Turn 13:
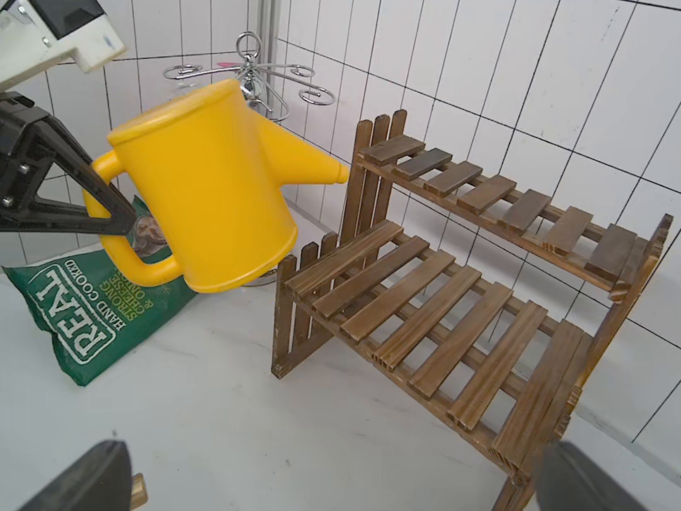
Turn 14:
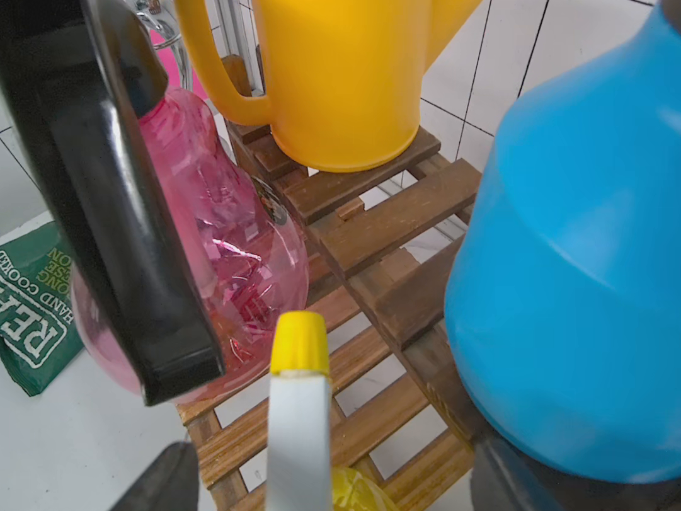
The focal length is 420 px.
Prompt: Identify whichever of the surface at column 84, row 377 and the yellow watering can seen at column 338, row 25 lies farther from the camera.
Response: surface at column 84, row 377

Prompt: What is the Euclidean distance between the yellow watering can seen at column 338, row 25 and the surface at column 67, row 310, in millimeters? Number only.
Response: 473

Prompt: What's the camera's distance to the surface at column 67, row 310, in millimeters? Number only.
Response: 496

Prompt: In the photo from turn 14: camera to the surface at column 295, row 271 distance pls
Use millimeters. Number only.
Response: 271

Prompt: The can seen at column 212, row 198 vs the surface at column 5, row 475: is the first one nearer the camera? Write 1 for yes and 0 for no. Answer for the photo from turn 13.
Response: 1

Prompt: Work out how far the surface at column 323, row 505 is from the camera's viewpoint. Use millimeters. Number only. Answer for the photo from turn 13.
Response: 456

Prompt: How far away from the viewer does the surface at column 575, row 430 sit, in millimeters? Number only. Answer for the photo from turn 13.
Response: 573

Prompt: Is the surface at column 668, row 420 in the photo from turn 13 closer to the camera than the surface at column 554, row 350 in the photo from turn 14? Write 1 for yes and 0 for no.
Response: 0

